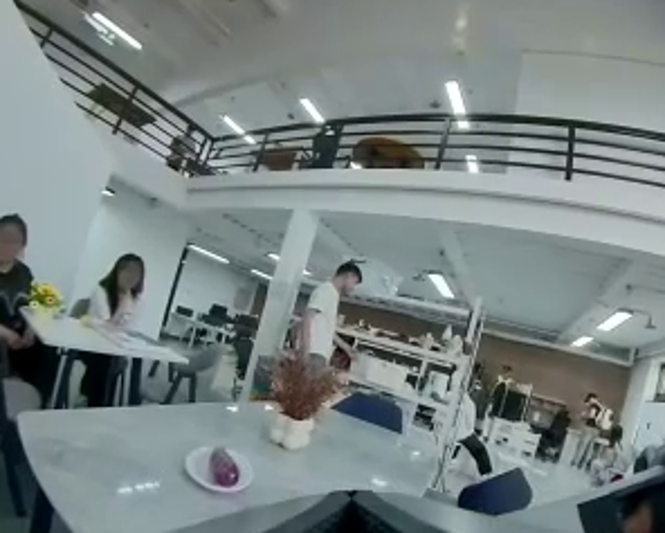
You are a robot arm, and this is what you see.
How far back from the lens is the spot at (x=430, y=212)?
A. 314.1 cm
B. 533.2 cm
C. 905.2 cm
A

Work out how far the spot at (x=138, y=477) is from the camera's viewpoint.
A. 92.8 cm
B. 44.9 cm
B

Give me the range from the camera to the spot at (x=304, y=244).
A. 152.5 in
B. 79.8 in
A

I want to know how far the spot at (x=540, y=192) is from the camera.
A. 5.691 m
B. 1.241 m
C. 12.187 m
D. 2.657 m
D

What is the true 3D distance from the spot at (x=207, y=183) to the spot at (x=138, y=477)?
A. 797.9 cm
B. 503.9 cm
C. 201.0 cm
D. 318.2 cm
B

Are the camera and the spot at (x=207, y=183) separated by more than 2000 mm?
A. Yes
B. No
A

